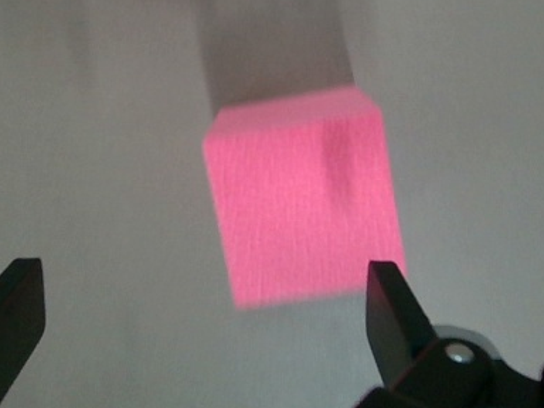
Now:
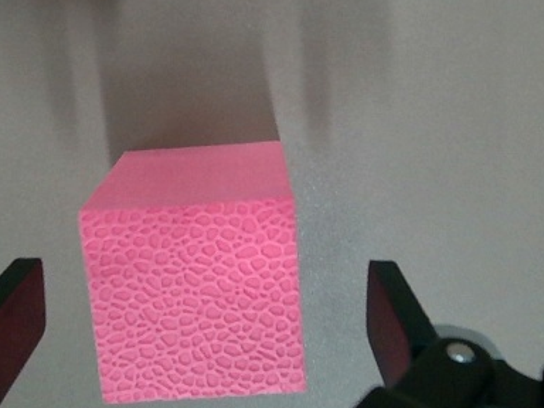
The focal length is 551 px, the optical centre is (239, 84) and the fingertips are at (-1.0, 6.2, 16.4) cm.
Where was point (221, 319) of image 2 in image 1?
[329, 223]
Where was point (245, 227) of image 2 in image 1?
[342, 145]
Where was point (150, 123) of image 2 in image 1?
[243, 83]
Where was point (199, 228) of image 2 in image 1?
[303, 149]
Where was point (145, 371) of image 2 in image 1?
[268, 273]
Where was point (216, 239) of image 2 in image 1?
[318, 157]
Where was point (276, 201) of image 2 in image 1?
[366, 119]
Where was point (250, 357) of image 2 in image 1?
[356, 256]
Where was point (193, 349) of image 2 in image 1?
[307, 250]
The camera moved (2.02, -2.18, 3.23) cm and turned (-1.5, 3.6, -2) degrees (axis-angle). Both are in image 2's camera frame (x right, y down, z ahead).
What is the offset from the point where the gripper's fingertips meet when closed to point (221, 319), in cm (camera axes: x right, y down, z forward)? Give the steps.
Same point in image 1: (329, 223)
Lens distortion: small
Without the rotation = (329, 223) rotated by (1.5, -3.6, 2) degrees = (289, 209)
Disparity in y = 209 - 319 = -110 px
Pixels from centre = 209 - 84 = 125 px
Depth = (focal length × move down - pixels from centre × move ahead) / disparity = (551 × (-2.18) - 125 × 3.23) / (-110) = (-1201.18 - 403.75) / (-110) = -1604.93 / (-110) = 14.6 cm
Right of the camera = (x - centre x) × depth / focal length = (221 - 239) × 14.6 / 551 = -0.5 cm
Down from the camera = (y - centre y) × depth / focal length = (319 - 84) × 14.6 / 551 = 6.2 cm
Offset = (right, down, depth) - fingertips = (-0.5, 6.2, 14.6) - (-1.0, 6.2, 16.4) = (0.5, 0.0, -1.8) cm
Would the fingertips close on that exact spot? yes
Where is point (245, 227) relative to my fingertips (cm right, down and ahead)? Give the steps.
Same point in image 1: (342, 145)
Lens distortion: small
Without the rotation = (342, 145) rotated by (1.5, -3.6, 2) degrees = (304, 133)
Disparity in y = 133 - 227 = -94 px
Pixels from centre = 133 - 84 = 49 px
Depth = (focal length × move down - pixels from centre × move ahead) / disparity = (551 × (-2.18) - 49 × 3.23) / (-94) = (-1201.18 - 158.27) / (-94) = -1359.45 / (-94) = 14.5 cm
Right of the camera = (x - centre x) × depth / focal length = (245 - 239) × 14.5 / 551 = 0.2 cm
Down from the camera = (y - centre y) × depth / focal length = (227 - 84) × 14.5 / 551 = 3.8 cm
Offset = (right, down, depth) - fingertips = (0.2, 3.8, 14.5) - (-1.0, 6.2, 16.4) = (1.2, -2.4, -1.9) cm
Would the fingertips close on that exact spot? no
